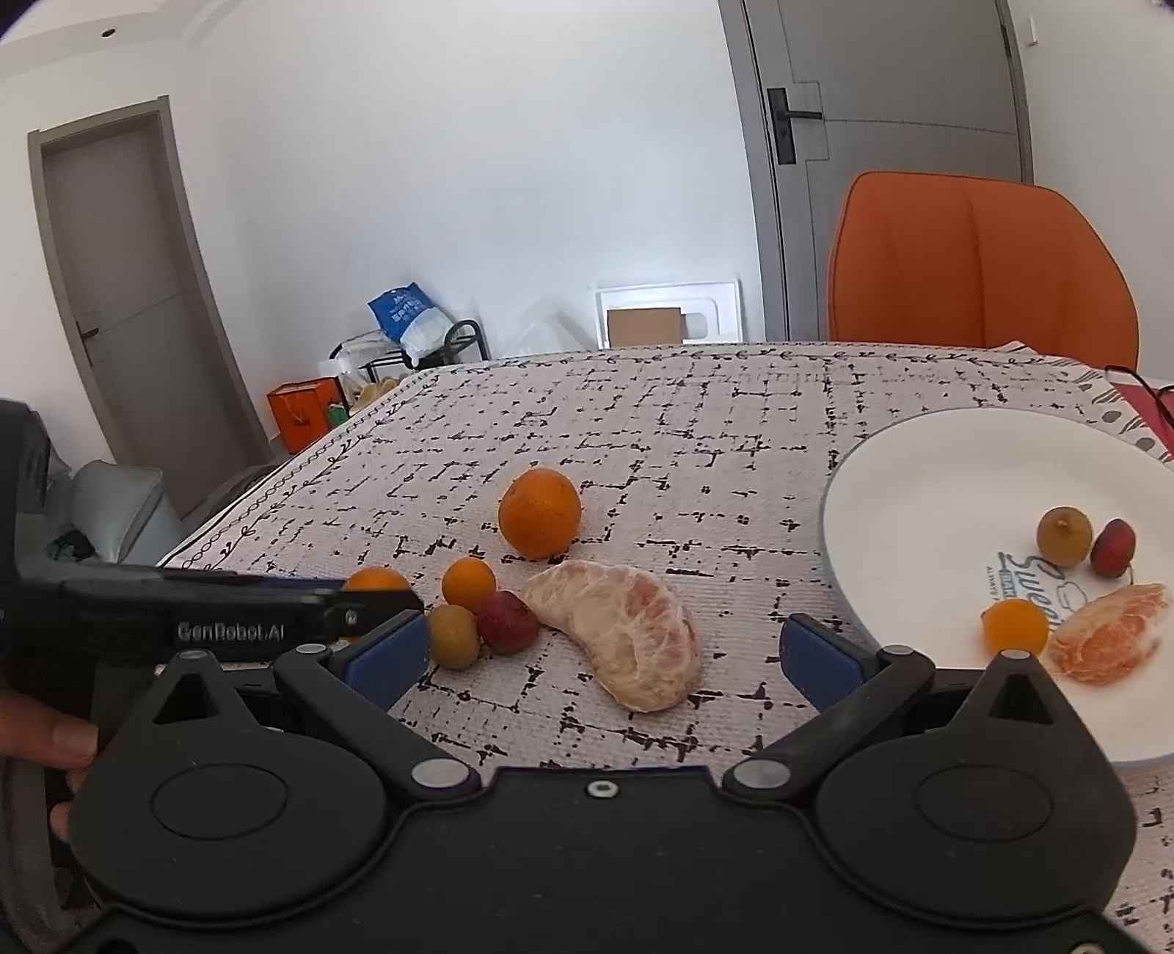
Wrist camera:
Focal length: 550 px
- how wide would u say the small orange fruit at (540, 511) is
- 4 cm
- Tell me the distance from the viewpoint to the small orange fruit at (540, 511).
- 25 cm
- depth of the brown fruit at (1065, 531)
- 17 cm
